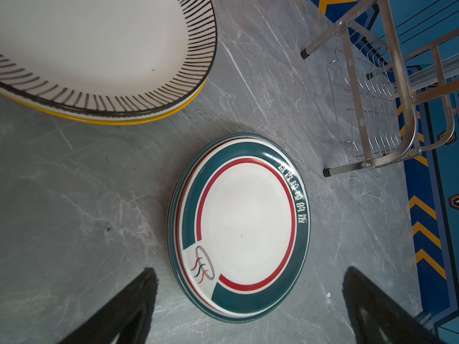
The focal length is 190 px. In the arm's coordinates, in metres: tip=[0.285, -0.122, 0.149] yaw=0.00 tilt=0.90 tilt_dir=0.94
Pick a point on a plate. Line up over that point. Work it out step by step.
Plate: pixel (238, 221)
Going straight down, the gripper lands at: (186, 249)
Gap right in the picture ~ 0.061 m
Gap up in the picture ~ 0.021 m
Picture right, in the arm's axes = (cos(yaw), sin(yaw)) = (cos(0.00), sin(0.00)) = (1.000, 0.000)
Picture up, in the arm's axes = (-sin(yaw), cos(yaw)) = (0.000, 1.000)
Move = gap right * picture right + gap up * picture up = 0.061 * (1.000, 0.000) + 0.021 * (0.000, 1.000) = (0.061, 0.021) m
Target = tip + move = (0.285, -0.122) + (0.061, 0.021) = (0.346, -0.101) m
Length of the move = sqrt(0.061**2 + 0.021**2) = 0.065 m
Lined up before moving (within 0.02 m)? 0.065 >= 0.02, so no
